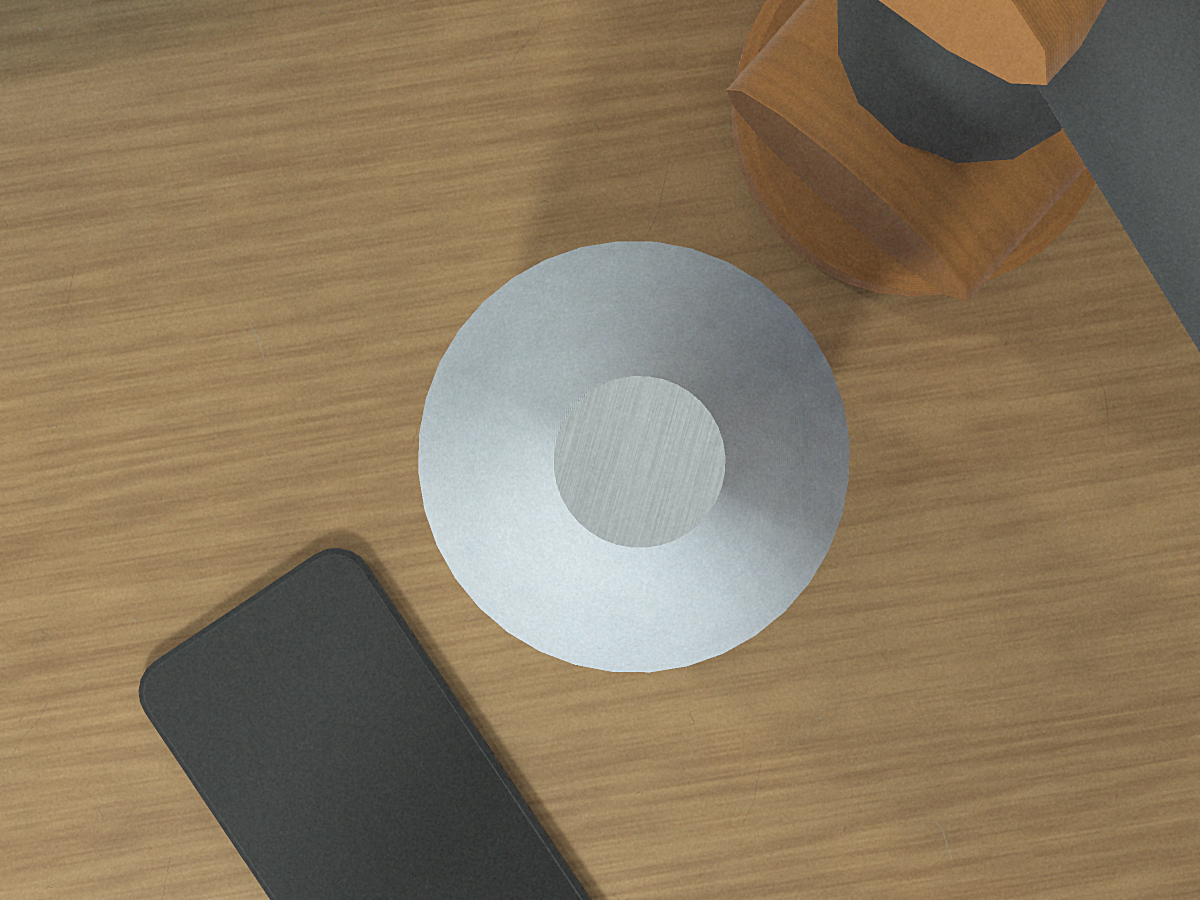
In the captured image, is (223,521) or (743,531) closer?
(743,531)

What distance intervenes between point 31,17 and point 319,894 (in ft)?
0.88

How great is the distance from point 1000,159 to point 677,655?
0.548 feet

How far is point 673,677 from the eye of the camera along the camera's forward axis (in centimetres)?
78.1

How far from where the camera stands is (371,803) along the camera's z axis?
2.535 ft

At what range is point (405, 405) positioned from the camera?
2.559 feet

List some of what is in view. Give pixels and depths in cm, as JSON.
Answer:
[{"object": "bottle", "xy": [633, 456], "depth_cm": 46.9}]

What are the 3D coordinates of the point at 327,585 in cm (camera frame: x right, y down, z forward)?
(-7.8, 3.9, 77.2)

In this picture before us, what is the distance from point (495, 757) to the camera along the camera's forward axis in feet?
2.55

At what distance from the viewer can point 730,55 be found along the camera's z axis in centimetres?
77.9

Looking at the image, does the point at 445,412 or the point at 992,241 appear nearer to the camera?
the point at 445,412

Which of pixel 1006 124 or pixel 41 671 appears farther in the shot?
pixel 41 671

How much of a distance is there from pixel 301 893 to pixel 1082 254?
0.956ft

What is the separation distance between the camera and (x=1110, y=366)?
2.559 feet

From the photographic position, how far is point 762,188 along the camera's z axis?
0.75 m

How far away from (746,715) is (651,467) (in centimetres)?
32.2

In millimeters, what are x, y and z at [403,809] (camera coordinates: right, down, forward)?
(-56, 103, 773)

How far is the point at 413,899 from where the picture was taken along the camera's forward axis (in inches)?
30.43
